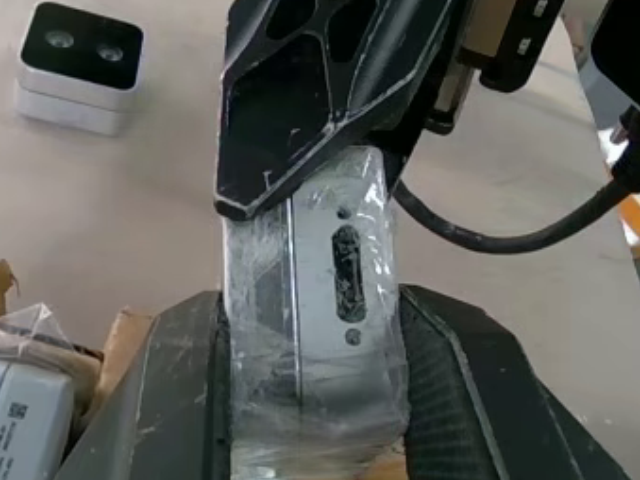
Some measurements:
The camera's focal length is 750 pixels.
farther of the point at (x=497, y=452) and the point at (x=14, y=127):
The point at (x=14, y=127)
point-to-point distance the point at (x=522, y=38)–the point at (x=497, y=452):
104 mm
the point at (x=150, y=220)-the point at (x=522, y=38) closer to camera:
The point at (x=522, y=38)
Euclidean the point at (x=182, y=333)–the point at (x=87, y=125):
182 mm
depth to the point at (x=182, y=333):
87 mm
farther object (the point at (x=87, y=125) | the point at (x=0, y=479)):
The point at (x=87, y=125)
